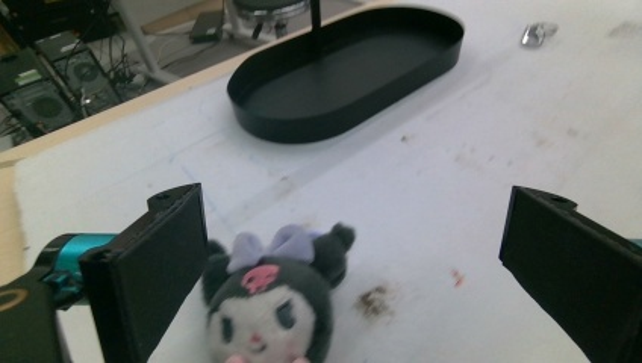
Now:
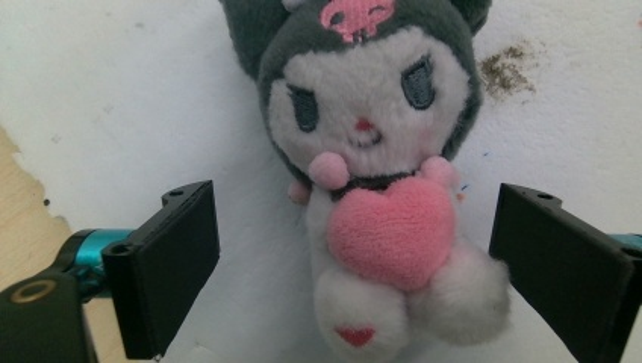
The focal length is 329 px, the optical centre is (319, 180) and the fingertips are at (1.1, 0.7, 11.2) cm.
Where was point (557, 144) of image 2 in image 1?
[411, 353]
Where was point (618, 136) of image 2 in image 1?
[450, 347]
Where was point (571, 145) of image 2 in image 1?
[421, 355]
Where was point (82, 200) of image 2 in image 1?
out of view
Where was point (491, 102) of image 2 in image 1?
[366, 323]
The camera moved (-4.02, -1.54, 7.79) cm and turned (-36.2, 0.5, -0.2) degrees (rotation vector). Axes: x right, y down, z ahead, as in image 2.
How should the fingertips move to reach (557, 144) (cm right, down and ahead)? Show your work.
Match in image 1: (411, 353)
Lens distortion: small
With the camera's turn undone = (411, 353) rotated by (36.2, -0.5, 0.2) degrees = (398, 131)
Parallax in x = 398 - 557 = -159 px
Pixels from centre = 398 - 319 = 79 px
Depth = (focal length * move right - pixels from centre * move ahead) / parallax = (329 * (-4.02) - 79 * 7.79) / (-159) = (-1322.58 - 615.41) / (-159) = -1937.99 / (-159) = 12.2 cm
Right of the camera = (x - centre x) * depth / focal length = (557 - 319) * 12.2 / 329 = 8.8 cm
Down from the camera = (y - centre y) * depth / focal length = (144 - 180) * 12.2 / 329 = -1.3 cm
From the fingertips = (right, down, depth) - fingertips = (8.8, -1.3, 12.2) - (1.1, 0.7, 11.2) = (7.7, -2.0, 1.0) cm
If I closed now, would that point be between the fingertips? no
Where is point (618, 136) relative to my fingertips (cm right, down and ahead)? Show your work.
Match in image 1: (450, 347)
Lens distortion: small
With the camera's turn undone = (450, 347) rotated by (36.2, -0.5, 0.2) degrees = (434, 126)
Parallax in x = 434 - 618 = -184 px
Pixels from centre = 434 - 319 = 115 px
Depth = (focal length * move right - pixels from centre * move ahead) / parallax = (329 * (-4.02) - 115 * 7.79) / (-184) = (-1322.58 - 895.85) / (-184) = -2218.43 / (-184) = 12.1 cm
Right of the camera = (x - centre x) * depth / focal length = (618 - 319) * 12.1 / 329 = 11.0 cm
Down from the camera = (y - centre y) * depth / focal length = (136 - 180) * 12.1 / 329 = -1.6 cm
From the fingertips = (right, down, depth) - fingertips = (11.0, -1.6, 12.1) - (1.1, 0.7, 11.2) = (9.9, -2.3, 0.9) cm
If I closed now, would that point be between the fingertips? no
